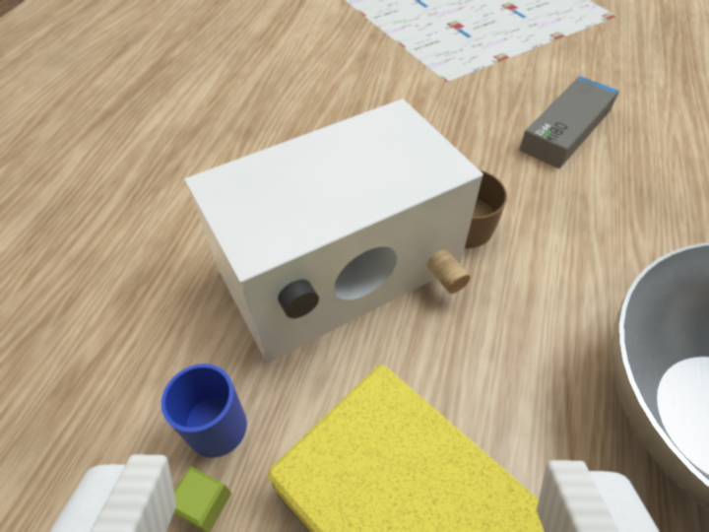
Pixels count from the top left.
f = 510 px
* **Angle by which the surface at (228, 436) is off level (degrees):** 89
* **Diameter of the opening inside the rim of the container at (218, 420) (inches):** 1
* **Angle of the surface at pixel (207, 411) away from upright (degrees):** 90
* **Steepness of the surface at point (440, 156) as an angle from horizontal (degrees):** 0
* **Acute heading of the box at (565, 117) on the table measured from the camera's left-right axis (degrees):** 50
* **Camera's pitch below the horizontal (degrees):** 53
